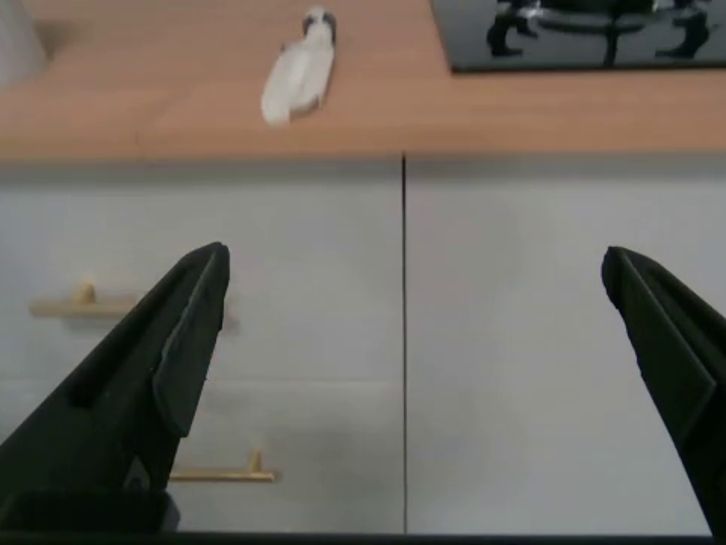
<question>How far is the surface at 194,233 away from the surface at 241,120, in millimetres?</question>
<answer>96 millimetres.</answer>
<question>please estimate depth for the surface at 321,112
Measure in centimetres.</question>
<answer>31.2 centimetres.</answer>
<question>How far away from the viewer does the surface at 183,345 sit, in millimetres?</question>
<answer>97 millimetres.</answer>
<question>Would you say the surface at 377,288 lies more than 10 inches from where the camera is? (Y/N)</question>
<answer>Y.</answer>
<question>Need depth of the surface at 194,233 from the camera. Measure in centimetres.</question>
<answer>36.0 centimetres.</answer>
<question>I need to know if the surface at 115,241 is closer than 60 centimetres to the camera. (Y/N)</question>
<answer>Y.</answer>
